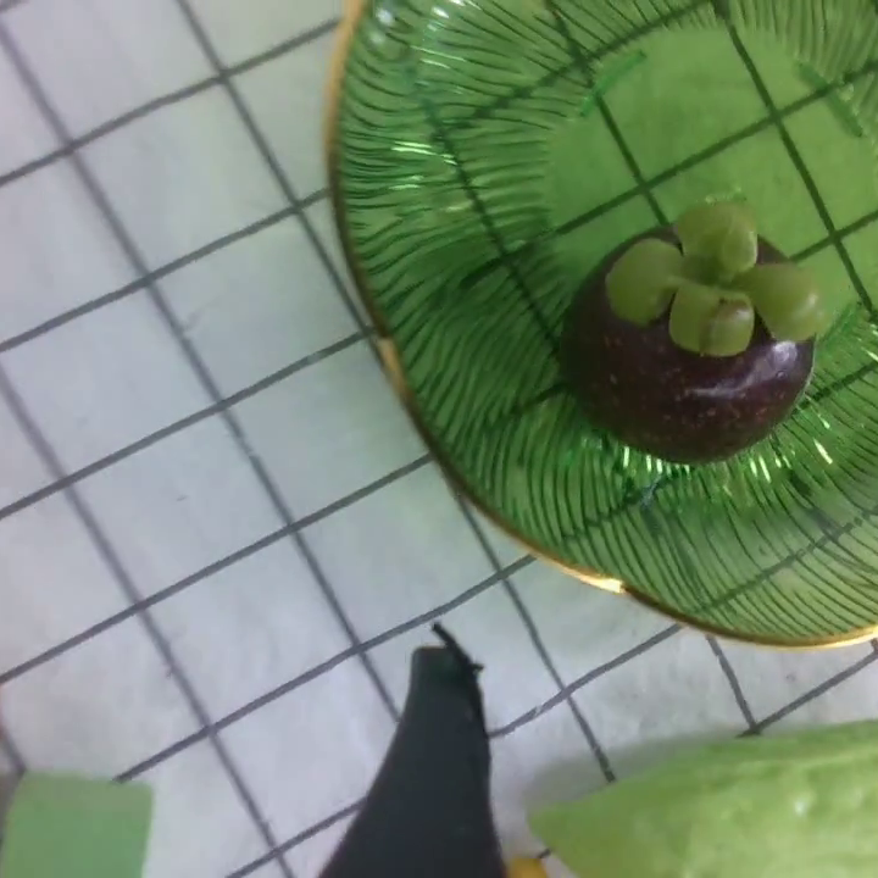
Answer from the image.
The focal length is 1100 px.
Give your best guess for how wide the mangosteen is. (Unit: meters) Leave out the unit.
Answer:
0.064
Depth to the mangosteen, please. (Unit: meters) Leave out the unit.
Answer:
0.272
